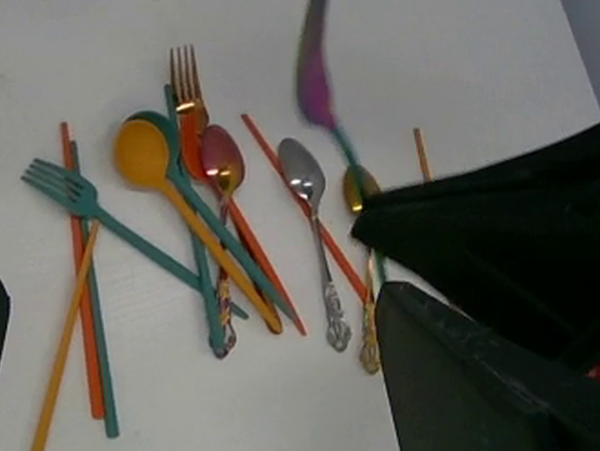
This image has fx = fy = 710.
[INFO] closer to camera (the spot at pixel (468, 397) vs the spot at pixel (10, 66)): spot at pixel (468, 397)
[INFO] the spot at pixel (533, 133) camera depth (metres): 0.710
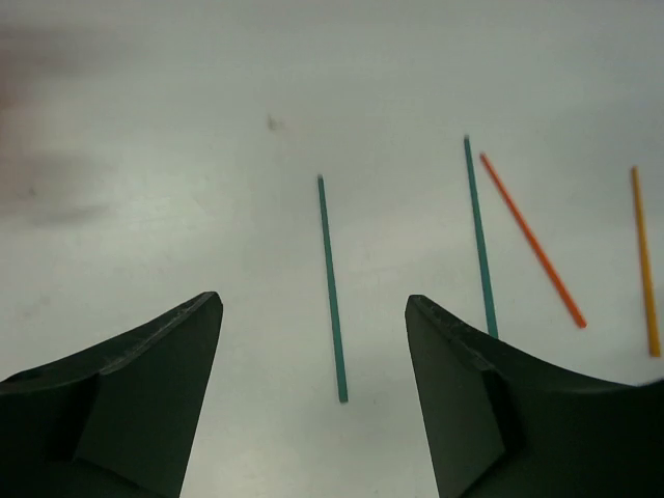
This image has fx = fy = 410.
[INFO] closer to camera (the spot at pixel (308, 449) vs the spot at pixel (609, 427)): spot at pixel (609, 427)
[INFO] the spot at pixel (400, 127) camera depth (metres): 0.358
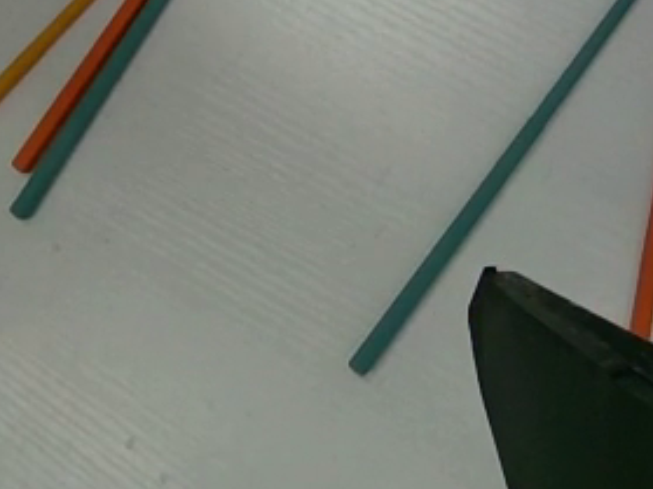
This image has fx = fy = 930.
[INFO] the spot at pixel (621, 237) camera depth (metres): 0.311
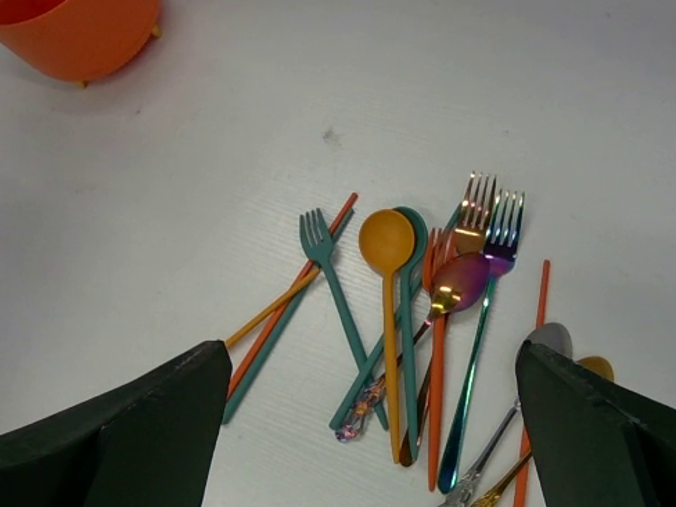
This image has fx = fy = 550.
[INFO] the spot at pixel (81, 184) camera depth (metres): 0.506
